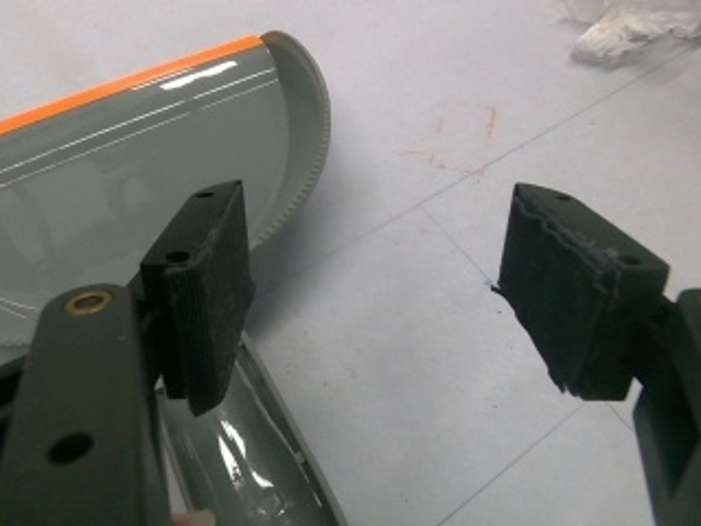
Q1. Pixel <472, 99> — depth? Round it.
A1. About 23cm

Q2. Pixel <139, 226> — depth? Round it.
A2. About 19cm

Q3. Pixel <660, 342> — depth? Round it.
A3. About 7cm

